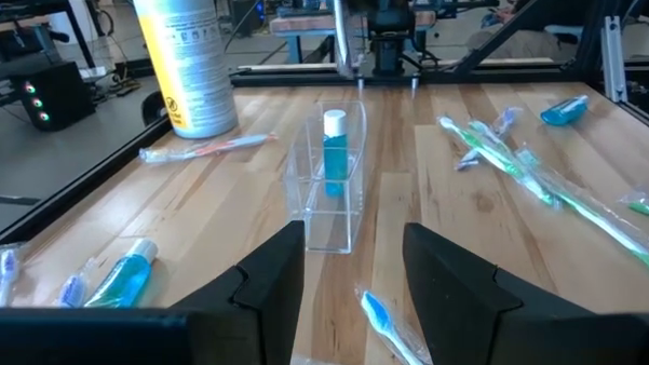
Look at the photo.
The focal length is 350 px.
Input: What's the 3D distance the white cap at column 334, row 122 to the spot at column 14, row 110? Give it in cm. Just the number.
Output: 431.0
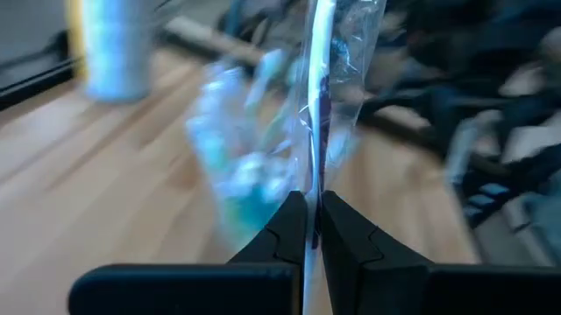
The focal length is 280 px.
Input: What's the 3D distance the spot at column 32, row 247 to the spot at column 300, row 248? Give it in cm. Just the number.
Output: 32.5
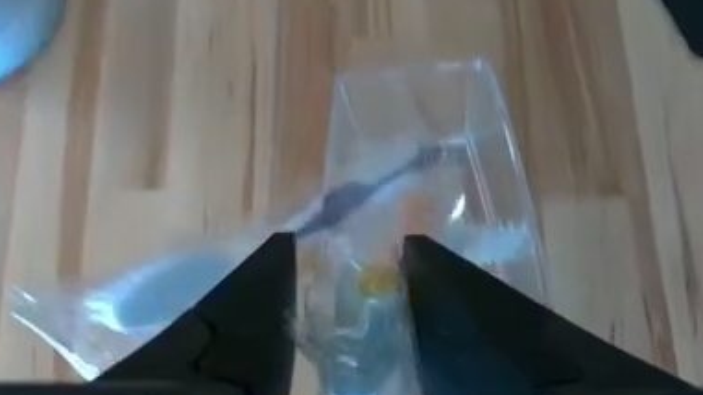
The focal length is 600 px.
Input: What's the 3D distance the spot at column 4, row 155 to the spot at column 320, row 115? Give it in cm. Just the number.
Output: 17.6
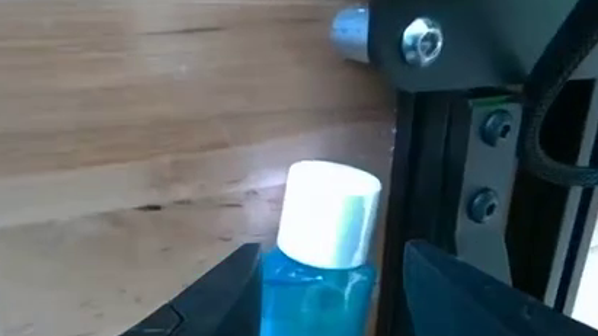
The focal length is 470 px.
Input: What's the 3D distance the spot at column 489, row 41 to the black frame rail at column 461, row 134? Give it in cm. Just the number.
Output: 2.1
